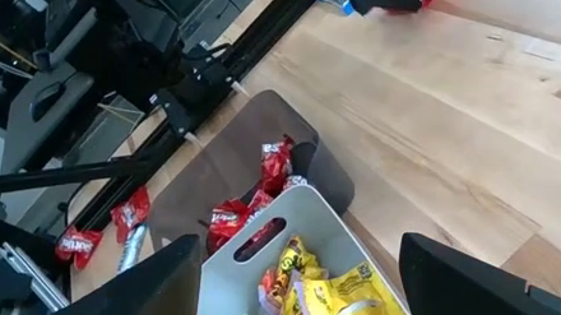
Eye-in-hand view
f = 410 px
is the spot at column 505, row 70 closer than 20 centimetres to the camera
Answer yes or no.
No.
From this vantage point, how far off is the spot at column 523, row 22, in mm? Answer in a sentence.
The spot at column 523, row 22 appears at a camera distance of 391 millimetres.
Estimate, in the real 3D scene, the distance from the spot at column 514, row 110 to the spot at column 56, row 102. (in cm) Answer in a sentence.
The distance from the spot at column 514, row 110 to the spot at column 56, row 102 is 105.3 centimetres.
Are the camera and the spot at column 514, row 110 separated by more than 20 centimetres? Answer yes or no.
Yes.
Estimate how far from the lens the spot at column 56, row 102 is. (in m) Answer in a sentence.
The distance from the camera to the spot at column 56, row 102 is 1.055 metres.
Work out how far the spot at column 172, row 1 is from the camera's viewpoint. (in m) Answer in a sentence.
Along the camera's viewing axis, the spot at column 172, row 1 is 3.402 metres out.
